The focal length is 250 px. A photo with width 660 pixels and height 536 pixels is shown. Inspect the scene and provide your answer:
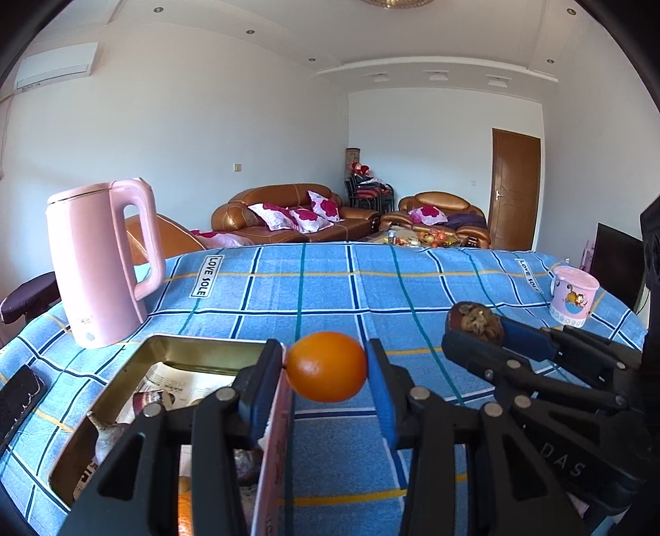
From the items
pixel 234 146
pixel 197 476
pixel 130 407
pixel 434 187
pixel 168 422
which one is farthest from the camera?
pixel 434 187

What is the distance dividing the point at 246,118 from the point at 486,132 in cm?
359.2

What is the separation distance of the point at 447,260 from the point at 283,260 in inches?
11.50

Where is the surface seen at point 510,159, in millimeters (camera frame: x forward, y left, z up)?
(2838, -3011, 1957)

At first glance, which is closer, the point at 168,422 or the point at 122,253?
the point at 168,422

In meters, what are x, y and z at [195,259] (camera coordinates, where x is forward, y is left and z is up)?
(0.409, 0.226, 0.040)

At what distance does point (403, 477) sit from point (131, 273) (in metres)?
0.391

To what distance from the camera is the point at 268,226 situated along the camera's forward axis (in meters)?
2.281

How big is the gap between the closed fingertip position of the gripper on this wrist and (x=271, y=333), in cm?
17.8

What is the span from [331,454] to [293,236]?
2038mm

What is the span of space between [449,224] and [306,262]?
10.551 ft

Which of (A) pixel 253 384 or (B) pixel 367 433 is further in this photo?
(B) pixel 367 433

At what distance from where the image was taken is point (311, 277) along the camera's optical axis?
0.385 m

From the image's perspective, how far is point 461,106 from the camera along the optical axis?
9.587 feet

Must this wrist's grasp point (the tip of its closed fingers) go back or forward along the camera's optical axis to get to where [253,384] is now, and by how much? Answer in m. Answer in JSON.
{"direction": "back", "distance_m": 0.047}

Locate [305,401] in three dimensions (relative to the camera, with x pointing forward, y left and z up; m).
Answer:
(0.204, 0.015, -0.105)

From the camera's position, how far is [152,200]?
26.3 centimetres

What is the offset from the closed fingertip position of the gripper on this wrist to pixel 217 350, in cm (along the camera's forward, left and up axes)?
(8.9, 10.0, -3.0)

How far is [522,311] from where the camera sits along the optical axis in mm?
326

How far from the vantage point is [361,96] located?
370.0 cm

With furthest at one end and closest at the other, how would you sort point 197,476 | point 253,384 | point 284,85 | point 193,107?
point 284,85
point 193,107
point 253,384
point 197,476

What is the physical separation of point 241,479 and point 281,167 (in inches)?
131.89

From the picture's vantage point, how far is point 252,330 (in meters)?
0.300

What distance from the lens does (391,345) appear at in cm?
27.6

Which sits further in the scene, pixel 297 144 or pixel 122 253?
pixel 297 144

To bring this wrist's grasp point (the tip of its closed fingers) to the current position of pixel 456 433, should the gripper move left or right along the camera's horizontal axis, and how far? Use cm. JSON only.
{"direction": "right", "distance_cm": 4.3}

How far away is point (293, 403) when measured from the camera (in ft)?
0.662
